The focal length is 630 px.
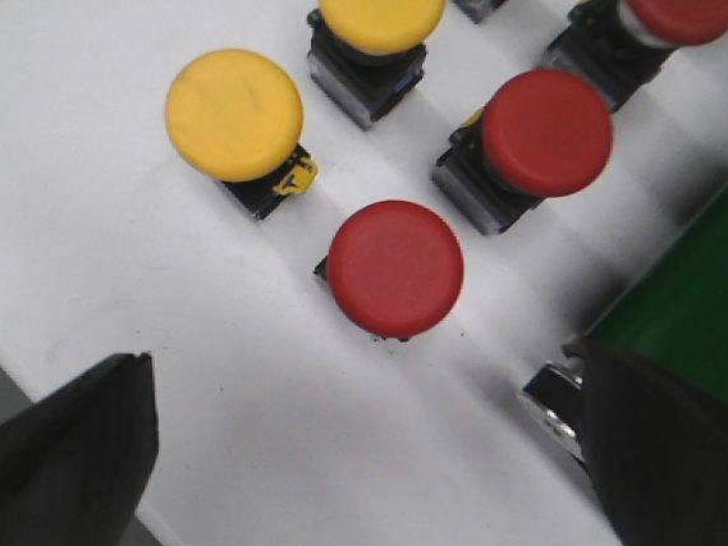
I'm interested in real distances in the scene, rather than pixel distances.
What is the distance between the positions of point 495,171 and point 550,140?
0.024 m

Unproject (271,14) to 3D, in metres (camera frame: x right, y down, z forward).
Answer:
(-0.037, -0.105, 0.253)

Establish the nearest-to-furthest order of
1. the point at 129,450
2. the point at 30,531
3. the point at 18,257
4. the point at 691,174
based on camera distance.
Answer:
the point at 30,531, the point at 129,450, the point at 18,257, the point at 691,174

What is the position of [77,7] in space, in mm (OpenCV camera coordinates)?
(-113, -105, 246)

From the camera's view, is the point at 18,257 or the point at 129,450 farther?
the point at 18,257

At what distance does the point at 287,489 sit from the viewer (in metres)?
0.236

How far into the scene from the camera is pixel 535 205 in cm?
22.0

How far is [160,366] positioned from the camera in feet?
0.776

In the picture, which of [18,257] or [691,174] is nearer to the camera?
[18,257]

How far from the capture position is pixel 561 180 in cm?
17.8

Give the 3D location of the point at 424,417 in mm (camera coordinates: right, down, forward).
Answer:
(23, 55, 243)

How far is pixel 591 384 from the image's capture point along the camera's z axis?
10.3 centimetres

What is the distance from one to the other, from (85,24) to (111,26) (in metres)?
0.010

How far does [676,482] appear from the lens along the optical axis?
0.265 feet

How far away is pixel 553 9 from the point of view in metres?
0.262

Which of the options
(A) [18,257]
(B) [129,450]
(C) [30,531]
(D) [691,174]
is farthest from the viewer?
(D) [691,174]

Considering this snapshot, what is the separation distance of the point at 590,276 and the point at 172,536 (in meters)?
0.186

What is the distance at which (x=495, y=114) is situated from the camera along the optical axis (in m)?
0.180

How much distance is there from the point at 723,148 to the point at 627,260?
2.52 inches

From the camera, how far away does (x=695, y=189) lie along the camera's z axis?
0.258 m

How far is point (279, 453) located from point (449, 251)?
0.110 m

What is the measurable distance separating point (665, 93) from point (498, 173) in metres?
0.116

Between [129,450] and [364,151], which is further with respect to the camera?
[364,151]
